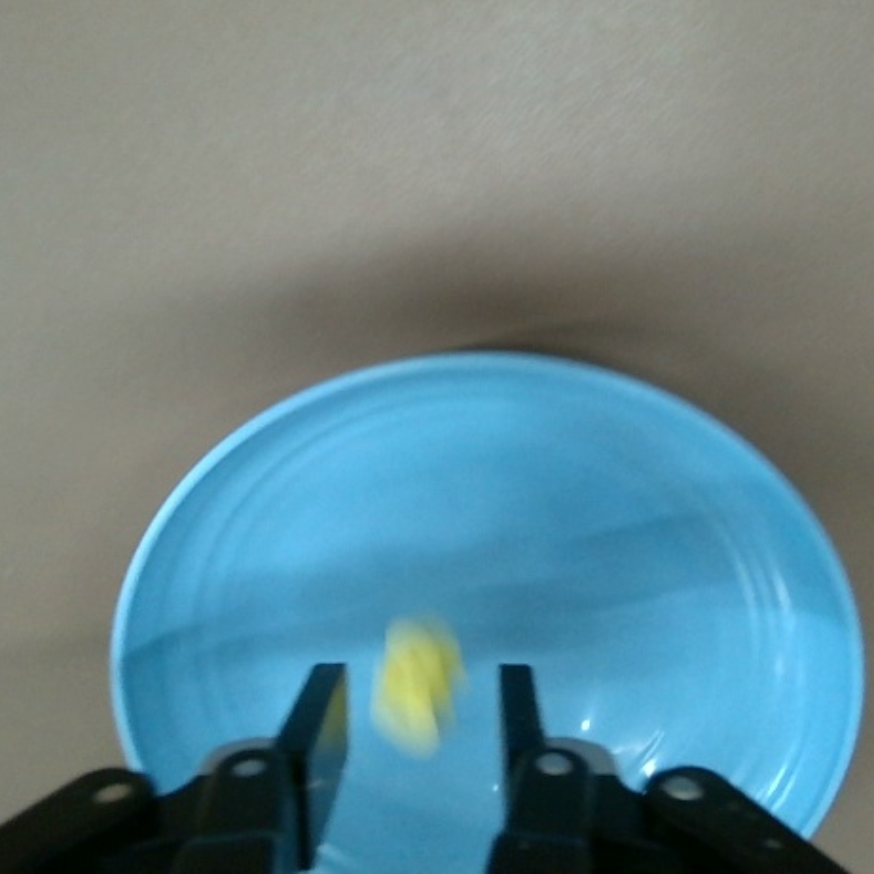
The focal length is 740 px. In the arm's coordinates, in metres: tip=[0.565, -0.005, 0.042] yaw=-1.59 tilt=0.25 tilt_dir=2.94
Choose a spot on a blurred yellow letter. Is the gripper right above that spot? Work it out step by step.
Blurred yellow letter: at (419, 685)
Going straight down, the gripper lands at: (436, 599)
Error right in the image ≈ -0.006 m
Error up in the image ≈ -0.025 m
Image right, in the arm's axes = (cos(yaw), sin(yaw)) = (cos(-1.59), sin(-1.59)) = (-0.019, -1.000)
Image up, in the arm's axes = (-sin(yaw), cos(yaw)) = (1.000, -0.019)
Move = error right · image right + error up · image up = -0.006 · (-0.019, -1.000) + (-0.025) · (1.000, -0.019) = (-0.025, 0.006) m
Goal = tip + move = (0.565, -0.005) + (-0.025, 0.006) = (0.540, 0.001) m
Distance to move = √((-0.025)² + 0.006²) = 0.026 m
Lined up (within 0.02 m)? 0.026 ≥ 0.02, so no
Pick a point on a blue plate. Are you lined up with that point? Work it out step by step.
Blue plate: at (613, 514)
Going straight down, the gripper lands at: (436, 599)
Error right in the image ≈ 0.048 m
Error up in the image ≈ 0.026 m
Image right, in the arm's axes = (cos(yaw), sin(yaw)) = (cos(-1.59), sin(-1.59)) = (-0.019, -1.000)
Image up, in the arm's axes = (-sin(yaw), cos(yaw)) = (1.000, -0.019)
Move = error right · image right + error up · image up = 0.048 · (-0.019, -1.000) + 0.026 · (1.000, -0.019) = (0.025, -0.048) m
Goal = tip + move = (0.565, -0.005) + (0.025, -0.048) = (0.590, -0.053) m
Distance to move = √(0.025² + (-0.048)²) = 0.054 m
Lined up (within 0.02 m)? 0.054 ≥ 0.02, so no
